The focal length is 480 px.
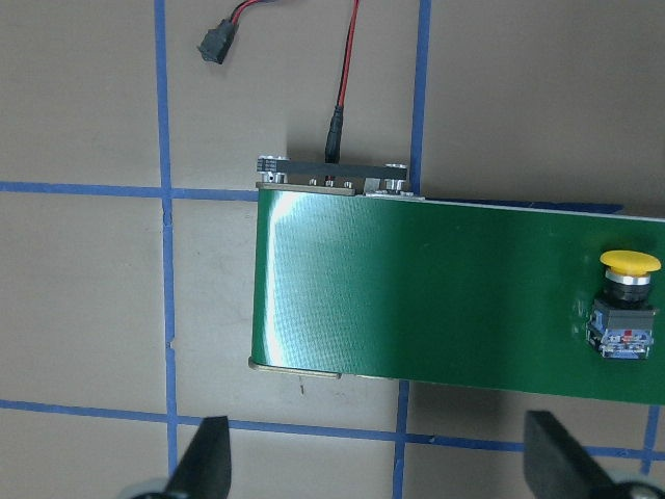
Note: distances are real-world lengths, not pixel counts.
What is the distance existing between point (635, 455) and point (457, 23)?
0.440m

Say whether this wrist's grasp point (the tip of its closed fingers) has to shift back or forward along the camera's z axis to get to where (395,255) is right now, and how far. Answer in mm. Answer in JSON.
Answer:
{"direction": "forward", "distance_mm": 222}

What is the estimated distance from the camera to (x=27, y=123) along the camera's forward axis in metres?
0.464

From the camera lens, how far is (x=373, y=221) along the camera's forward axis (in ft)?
1.244

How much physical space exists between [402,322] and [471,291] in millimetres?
60

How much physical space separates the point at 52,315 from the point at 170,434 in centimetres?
17.4

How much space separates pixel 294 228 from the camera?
385 millimetres

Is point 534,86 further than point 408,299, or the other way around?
point 534,86

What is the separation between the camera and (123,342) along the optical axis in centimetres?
49.4

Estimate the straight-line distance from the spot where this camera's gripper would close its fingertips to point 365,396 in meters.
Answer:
0.333

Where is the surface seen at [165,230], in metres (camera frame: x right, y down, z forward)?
(-0.165, -0.021, 0.470)

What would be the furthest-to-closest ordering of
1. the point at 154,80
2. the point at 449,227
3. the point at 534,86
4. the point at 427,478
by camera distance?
the point at 427,478, the point at 154,80, the point at 534,86, the point at 449,227

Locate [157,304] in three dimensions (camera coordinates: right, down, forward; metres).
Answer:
(-0.179, 0.053, 0.484)

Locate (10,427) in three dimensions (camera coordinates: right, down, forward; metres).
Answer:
(-0.355, 0.193, 0.524)

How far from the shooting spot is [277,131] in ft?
1.457

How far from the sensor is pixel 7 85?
1.508 ft

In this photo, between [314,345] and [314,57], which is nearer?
[314,345]

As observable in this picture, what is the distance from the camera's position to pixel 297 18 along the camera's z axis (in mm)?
426

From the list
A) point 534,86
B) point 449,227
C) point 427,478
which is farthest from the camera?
point 427,478

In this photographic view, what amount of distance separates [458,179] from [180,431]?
0.381 m

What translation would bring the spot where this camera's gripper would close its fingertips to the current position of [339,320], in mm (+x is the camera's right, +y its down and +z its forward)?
(-9, -1, 234)

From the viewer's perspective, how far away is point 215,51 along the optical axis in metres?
0.422

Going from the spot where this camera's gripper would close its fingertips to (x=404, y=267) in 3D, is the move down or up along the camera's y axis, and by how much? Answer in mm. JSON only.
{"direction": "up", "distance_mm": 45}

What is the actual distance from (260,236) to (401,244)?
0.114 meters

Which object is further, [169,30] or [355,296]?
[169,30]

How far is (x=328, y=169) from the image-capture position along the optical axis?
387mm

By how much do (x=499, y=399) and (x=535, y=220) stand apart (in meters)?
0.195
